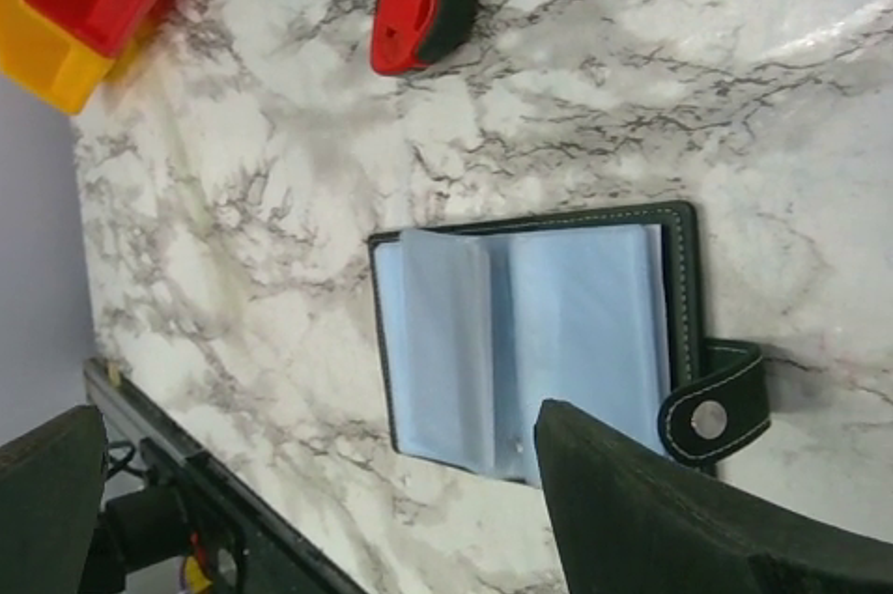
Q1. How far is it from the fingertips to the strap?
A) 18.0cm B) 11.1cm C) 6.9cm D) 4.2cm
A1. B)

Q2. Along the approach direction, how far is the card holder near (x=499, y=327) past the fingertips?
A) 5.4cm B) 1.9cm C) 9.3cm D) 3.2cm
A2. C)

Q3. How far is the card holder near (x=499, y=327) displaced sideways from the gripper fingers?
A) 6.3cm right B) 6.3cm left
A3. A)

